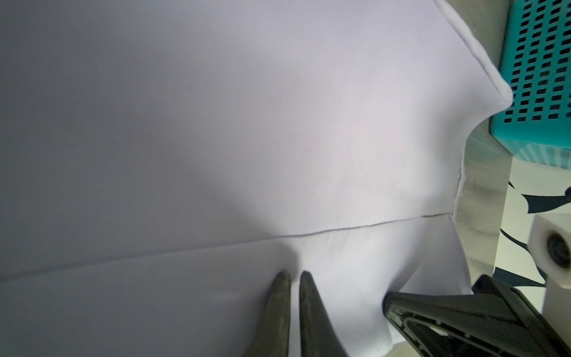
**Question:** Which way, and how far, should the hand shift sideways to be centered on the lavender skirt at (x=216, y=123)? A rough figure will do.
**Answer:** left 1 in

